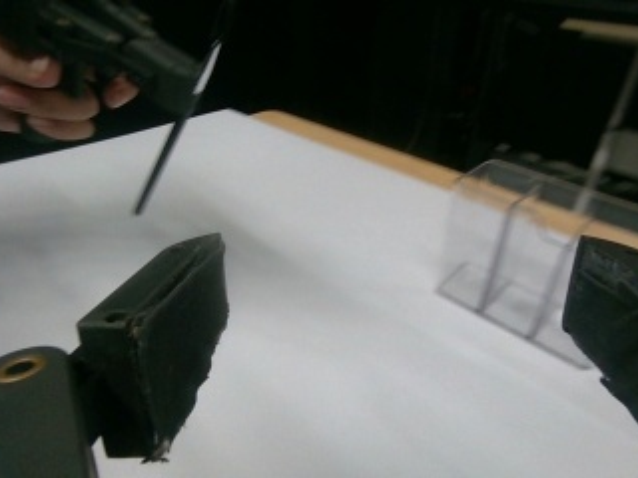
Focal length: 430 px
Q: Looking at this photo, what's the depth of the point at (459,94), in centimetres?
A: 175.2 centimetres from the camera.
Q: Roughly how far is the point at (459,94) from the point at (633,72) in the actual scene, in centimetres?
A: About 62.3 centimetres, straight-line.
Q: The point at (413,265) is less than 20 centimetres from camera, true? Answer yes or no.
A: no
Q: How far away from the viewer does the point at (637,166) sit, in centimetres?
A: About 142.2 centimetres from the camera.
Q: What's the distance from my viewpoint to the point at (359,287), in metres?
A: Around 0.363 metres.
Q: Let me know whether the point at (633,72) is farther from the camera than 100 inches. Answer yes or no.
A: no
